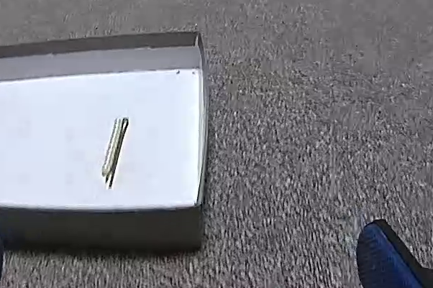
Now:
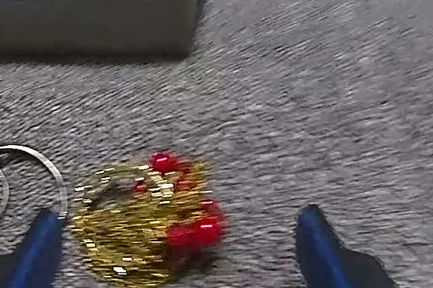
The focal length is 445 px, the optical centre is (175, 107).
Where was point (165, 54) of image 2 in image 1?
[179, 249]
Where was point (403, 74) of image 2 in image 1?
hidden
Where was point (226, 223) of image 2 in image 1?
out of view
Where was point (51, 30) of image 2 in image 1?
[78, 233]
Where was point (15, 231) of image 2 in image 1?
out of view
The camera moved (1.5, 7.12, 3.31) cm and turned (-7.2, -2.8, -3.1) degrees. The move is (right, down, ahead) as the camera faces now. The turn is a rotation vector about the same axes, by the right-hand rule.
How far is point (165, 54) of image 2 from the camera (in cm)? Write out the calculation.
Match in image 1: (179, 249)
Lens distortion: too large to triangulate
Depth ≈ 20.2 cm
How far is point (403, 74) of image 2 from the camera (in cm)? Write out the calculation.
Match in image 1: hidden, so can't triangulate
Depth ≈ 18.6 cm
